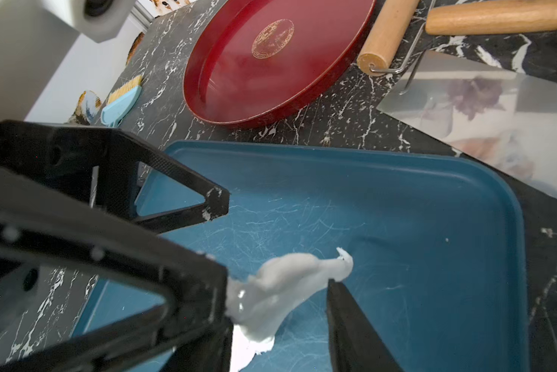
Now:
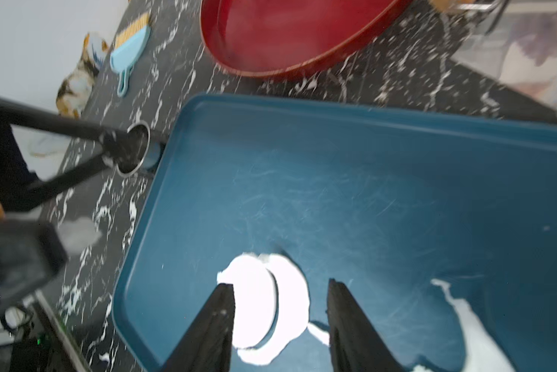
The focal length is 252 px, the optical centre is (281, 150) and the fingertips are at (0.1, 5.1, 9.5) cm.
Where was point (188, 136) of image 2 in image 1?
[164, 178]
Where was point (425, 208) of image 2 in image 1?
[356, 229]
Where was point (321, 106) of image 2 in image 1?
[277, 147]
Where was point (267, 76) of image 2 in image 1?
[234, 124]
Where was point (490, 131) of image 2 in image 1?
[403, 163]
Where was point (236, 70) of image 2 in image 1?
[209, 120]
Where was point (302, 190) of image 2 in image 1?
[258, 221]
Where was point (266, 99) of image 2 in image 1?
[233, 144]
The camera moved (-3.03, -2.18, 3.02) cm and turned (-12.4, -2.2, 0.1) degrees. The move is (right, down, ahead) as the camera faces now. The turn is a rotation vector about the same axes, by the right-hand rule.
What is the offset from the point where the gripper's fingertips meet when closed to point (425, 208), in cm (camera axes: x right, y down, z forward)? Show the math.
In image 1: (356, 229)
Lens distortion: small
Corrected for the turn = (356, 229) rotated by (12.4, 2.2, -0.1) degrees = (363, 173)
Disparity in x = 363 - 425 = -62 px
Pixels from centre = 363 - 281 = 82 px
Depth = (focal length · move right - pixels from centre · move ahead) / disparity = (252 · (-3.03) - 82 · 3.02) / (-62) = (-763.56 - 247.64) / (-62) = -1011.2 / (-62) = 16.3 cm
Right of the camera ≈ 9.4 cm
Down from the camera ≈ 3.5 cm
From the fingertips = (right, down, depth) - fingertips = (9.4, 3.5, 16.3) - (0.1, 5.1, 9.5) = (9.3, -1.6, 6.8) cm
Would closing now pinch that exact spot? no
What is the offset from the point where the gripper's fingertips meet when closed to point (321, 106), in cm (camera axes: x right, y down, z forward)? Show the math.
In image 1: (277, 147)
Lens distortion: small
Corrected for the turn = (277, 147) rotated by (12.4, 2.2, -0.1) degrees = (287, 91)
Disparity in x = 287 - 321 = -34 px
Pixels from centre = 287 - 281 = 6 px
Depth = (focal length · move right - pixels from centre · move ahead) / disparity = (252 · (-3.03) - 6 · 3.02) / (-34) = (-763.56 - 18.12) / (-34) = -781.68 / (-34) = 23.0 cm
Right of the camera ≈ 3.7 cm
Down from the camera ≈ -3.8 cm
From the fingertips = (right, down, depth) - fingertips = (3.7, -3.8, 23.0) - (0.1, 5.1, 9.5) = (3.6, -8.9, 13.5) cm
Would closing now pinch that exact spot? no
